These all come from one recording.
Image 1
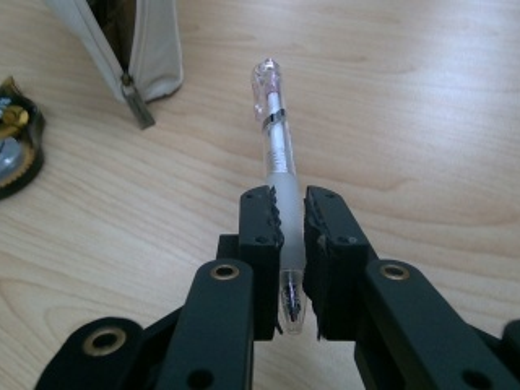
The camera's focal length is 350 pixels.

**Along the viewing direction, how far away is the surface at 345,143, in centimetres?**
about 19.5 cm

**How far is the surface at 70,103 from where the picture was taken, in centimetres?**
about 23.4 cm

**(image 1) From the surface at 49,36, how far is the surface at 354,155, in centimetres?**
about 27.0 cm

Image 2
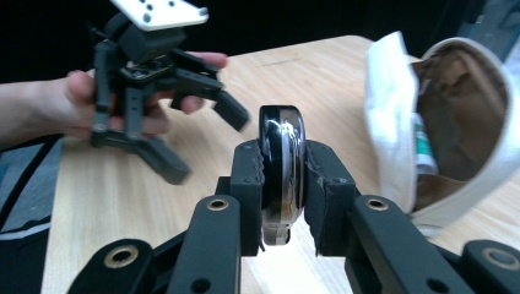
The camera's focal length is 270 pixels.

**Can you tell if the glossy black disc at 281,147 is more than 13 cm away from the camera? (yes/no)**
no

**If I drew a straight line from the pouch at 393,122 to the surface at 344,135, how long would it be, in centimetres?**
about 14.4 cm

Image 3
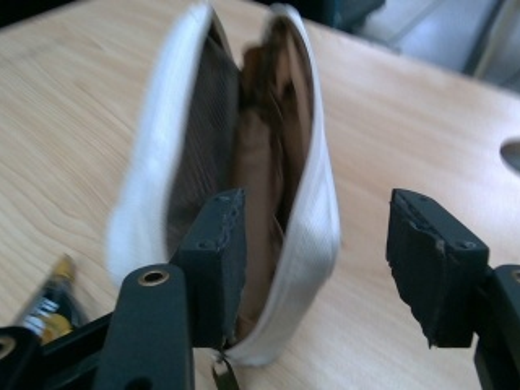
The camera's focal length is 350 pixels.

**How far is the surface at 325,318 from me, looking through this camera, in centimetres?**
about 19.9 cm

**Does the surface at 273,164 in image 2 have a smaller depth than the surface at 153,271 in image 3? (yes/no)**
no

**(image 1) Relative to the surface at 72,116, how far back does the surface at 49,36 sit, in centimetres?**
about 6.5 cm

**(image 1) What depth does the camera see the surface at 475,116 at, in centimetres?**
about 20.1 cm

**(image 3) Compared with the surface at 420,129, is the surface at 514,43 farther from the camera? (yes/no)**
yes

